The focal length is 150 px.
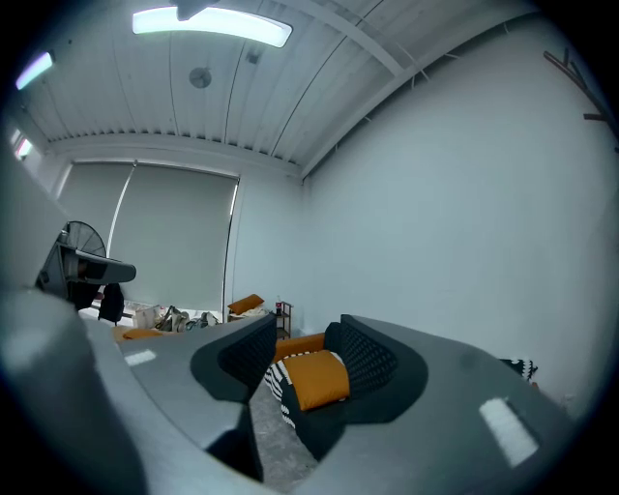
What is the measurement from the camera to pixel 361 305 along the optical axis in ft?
3.826

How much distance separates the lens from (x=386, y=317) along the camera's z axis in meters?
0.945

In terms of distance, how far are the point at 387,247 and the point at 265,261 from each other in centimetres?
144.0

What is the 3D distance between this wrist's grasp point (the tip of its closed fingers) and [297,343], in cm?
135.5

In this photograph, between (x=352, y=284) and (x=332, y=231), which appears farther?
(x=332, y=231)

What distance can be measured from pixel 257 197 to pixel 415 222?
1.899m

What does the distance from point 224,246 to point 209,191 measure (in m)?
0.836

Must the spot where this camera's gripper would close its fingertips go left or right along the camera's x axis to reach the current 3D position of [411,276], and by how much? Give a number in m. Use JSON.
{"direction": "right", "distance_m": 0.692}

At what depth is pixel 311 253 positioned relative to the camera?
1.967 m

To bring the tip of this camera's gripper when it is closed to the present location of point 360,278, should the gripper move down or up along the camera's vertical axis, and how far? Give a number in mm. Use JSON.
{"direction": "down", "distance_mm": 236}

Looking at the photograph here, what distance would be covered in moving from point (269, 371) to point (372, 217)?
5.310 ft

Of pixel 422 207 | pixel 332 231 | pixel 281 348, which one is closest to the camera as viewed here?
pixel 422 207

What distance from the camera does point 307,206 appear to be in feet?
7.228

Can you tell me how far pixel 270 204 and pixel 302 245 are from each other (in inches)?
29.80

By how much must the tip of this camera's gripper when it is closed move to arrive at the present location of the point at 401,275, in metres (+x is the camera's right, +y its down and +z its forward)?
(0.657, 0.148, 0.796)

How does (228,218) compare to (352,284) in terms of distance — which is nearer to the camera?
(352,284)

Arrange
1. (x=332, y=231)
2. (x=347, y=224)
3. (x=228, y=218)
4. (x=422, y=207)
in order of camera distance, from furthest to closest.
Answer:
1. (x=228, y=218)
2. (x=332, y=231)
3. (x=347, y=224)
4. (x=422, y=207)

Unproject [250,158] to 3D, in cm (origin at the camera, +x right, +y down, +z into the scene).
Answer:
(-85.5, -129.9, 188.0)

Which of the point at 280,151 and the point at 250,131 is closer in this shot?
the point at 250,131

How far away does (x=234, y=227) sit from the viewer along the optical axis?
175.6 centimetres

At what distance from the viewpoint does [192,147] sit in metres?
1.481

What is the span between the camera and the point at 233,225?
1.755m

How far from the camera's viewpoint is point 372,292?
109.1cm

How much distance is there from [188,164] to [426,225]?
2812mm

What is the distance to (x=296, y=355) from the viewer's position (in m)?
1.133

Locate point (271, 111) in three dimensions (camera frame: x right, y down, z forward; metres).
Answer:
(-0.425, -1.557, 1.308)

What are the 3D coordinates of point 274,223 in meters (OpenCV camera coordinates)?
(-0.477, -0.315, 2.010)
